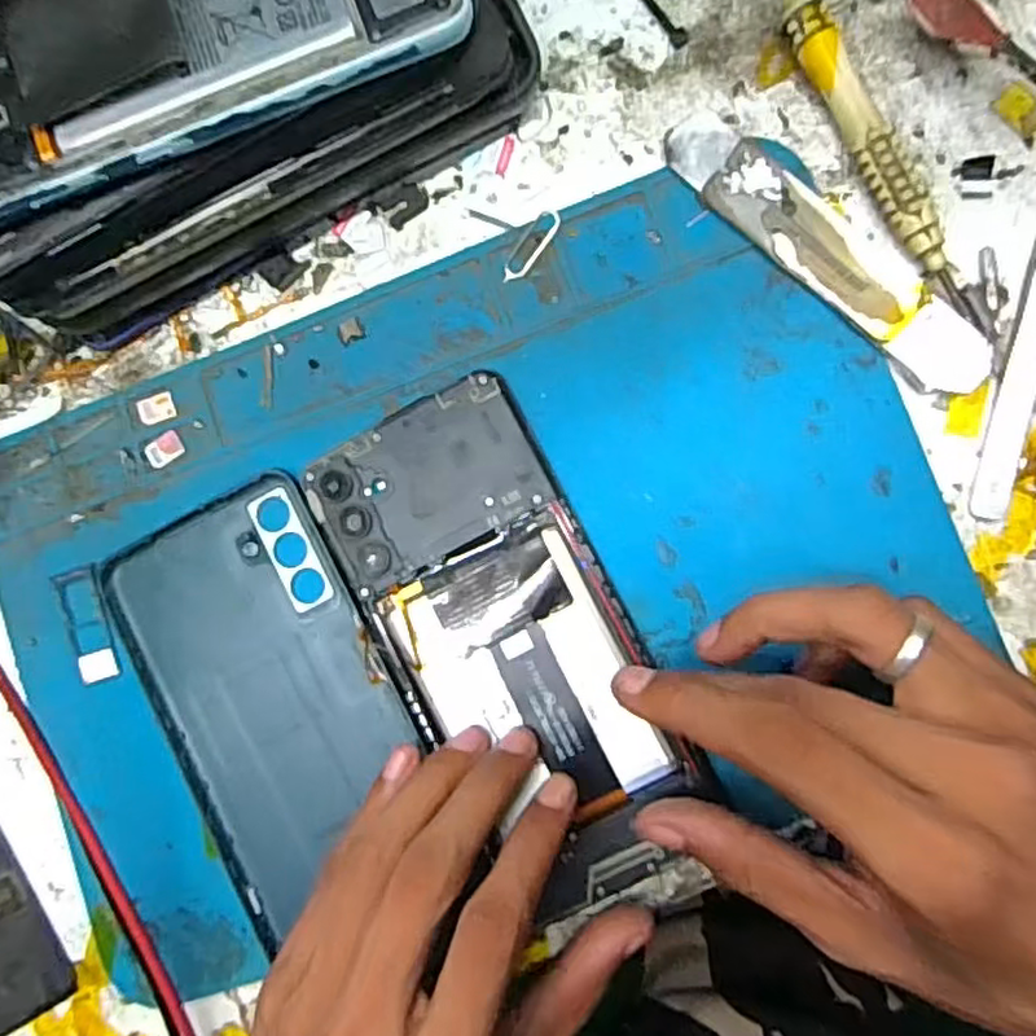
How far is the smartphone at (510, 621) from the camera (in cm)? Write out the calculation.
Opposite edges: (389, 415), (653, 907)
Real span across the line of sight ~ 17.2 cm
Apparent span = sqrt((653 - 389)**2 + (907 - 415)**2) = 558 px
Focal length ~ 820 px
Distance from the camera = focal length * real span / apparent span = 820 * 17.2 / 558 = 25.3 cm
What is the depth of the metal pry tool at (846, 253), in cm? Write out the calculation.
Opposite edges: (684, 120), (979, 388)
Real span across the line of sight ~ 11.9 cm
Apparent span = sqrt((979 - 684)**2 + (388 - 120)**2) = 399 px
Distance from the camera = focal length * real span / apparent span = 820 * 11.9 / 399 = 24.5 cm
